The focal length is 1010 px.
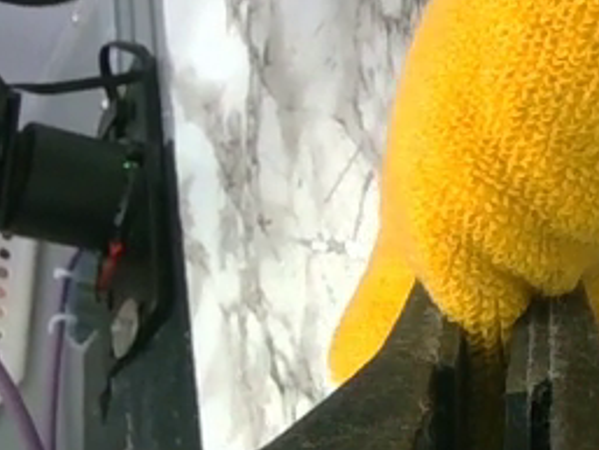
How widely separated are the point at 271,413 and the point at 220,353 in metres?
0.063

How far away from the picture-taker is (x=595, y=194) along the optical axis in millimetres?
111

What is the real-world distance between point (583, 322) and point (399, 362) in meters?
0.023

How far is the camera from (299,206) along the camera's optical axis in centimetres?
43.0

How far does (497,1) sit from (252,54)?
41.1cm

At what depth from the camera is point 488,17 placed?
0.361 feet

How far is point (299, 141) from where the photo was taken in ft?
1.456

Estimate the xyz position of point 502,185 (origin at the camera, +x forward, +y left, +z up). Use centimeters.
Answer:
(11.2, -2.3, 0.4)

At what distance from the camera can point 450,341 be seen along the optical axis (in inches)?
4.43

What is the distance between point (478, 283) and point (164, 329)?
1.410 ft

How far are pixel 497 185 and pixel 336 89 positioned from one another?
315 mm

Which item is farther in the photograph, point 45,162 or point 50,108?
point 50,108

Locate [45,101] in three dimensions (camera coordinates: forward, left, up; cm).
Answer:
(77.3, 17.2, 8.9)

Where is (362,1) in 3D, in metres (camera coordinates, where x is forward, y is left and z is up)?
(0.419, -0.026, 0.092)

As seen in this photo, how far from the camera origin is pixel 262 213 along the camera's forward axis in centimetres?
46.0

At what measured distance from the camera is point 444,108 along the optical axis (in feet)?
0.376

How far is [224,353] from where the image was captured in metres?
0.464

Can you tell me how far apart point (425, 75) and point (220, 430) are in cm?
34.9

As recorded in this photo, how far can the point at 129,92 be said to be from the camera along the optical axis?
2.162ft
